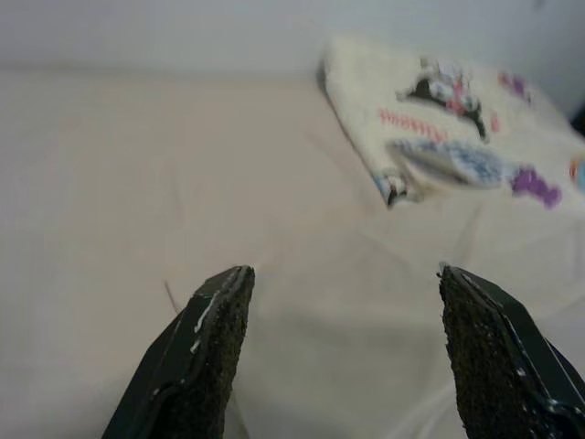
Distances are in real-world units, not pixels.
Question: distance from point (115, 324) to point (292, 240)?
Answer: ~9.3 inches.

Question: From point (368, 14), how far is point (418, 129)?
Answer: ~11.4 inches.

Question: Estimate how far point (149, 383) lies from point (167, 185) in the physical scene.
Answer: ~20.5 inches.

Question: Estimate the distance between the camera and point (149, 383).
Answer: ~2.6 inches.

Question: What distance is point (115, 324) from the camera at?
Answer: ~15.6 inches.

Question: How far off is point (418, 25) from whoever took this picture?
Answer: ~34.0 inches.

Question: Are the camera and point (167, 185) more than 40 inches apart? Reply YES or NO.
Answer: NO.

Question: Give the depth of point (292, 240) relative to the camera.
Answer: ~20.3 inches.

